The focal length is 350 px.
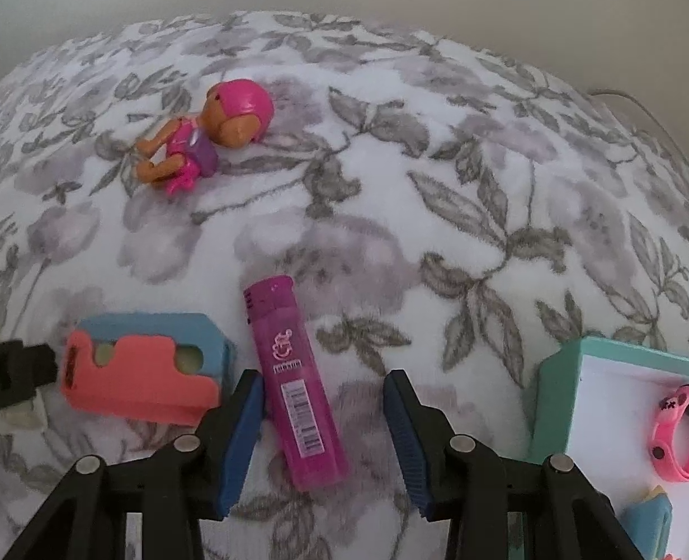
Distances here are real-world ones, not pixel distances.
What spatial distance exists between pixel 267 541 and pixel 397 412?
2.72 inches

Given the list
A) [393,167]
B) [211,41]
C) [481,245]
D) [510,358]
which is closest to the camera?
[510,358]

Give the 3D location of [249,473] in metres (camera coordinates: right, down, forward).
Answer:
(-0.034, 0.070, 0.108)

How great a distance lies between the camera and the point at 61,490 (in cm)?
4.5

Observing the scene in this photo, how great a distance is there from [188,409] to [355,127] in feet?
0.560

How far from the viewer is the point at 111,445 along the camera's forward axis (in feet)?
0.347

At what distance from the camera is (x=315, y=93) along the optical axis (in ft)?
0.667

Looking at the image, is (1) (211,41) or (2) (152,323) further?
(1) (211,41)

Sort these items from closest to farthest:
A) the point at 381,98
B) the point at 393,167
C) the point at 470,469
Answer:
the point at 470,469, the point at 393,167, the point at 381,98

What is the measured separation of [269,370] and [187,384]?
3.0 cm

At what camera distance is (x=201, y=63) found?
239 mm

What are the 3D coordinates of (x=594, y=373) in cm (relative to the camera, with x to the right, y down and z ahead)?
(11.5, 4.1, 12.3)

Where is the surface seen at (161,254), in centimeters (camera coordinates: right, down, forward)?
(-8.7, -1.2, 14.8)

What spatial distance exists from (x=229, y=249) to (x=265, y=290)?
0.114 feet

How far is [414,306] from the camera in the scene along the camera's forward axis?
0.141 meters

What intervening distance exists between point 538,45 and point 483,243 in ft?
0.957

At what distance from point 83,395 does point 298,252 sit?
10.9 centimetres

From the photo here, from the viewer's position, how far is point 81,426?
107 millimetres

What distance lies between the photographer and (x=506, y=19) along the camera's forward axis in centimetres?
25.2

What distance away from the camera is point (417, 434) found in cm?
8.0

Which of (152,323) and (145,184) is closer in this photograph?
(152,323)

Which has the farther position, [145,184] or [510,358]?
[145,184]

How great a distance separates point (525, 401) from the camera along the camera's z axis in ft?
0.403
